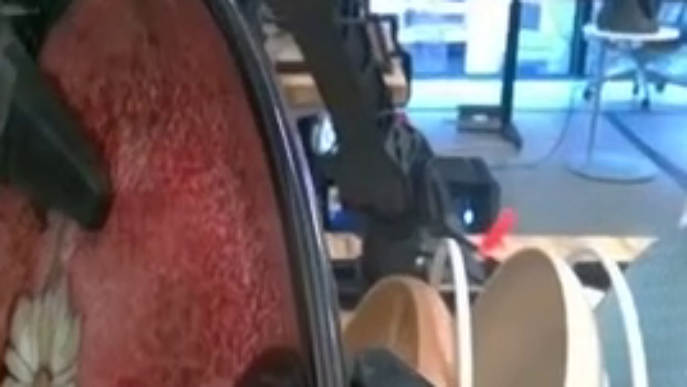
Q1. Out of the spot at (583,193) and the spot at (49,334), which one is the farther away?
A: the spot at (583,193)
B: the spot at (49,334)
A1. A: the spot at (583,193)

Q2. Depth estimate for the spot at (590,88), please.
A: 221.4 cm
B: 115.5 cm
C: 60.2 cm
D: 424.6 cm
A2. D: 424.6 cm

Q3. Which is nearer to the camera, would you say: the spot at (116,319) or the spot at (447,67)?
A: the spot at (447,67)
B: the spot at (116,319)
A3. B: the spot at (116,319)

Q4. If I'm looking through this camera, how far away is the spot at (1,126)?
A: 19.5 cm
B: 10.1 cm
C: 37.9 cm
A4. A: 19.5 cm

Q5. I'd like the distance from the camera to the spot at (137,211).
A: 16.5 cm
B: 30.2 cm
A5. A: 16.5 cm

